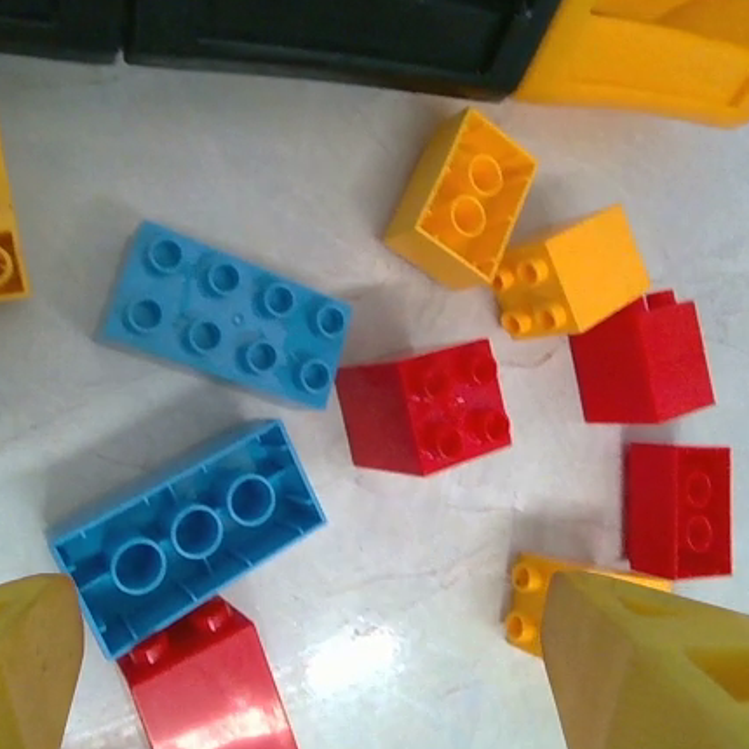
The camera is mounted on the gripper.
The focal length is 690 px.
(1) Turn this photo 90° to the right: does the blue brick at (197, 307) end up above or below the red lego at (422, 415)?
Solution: above
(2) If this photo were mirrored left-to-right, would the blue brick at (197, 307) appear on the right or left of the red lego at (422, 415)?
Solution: right
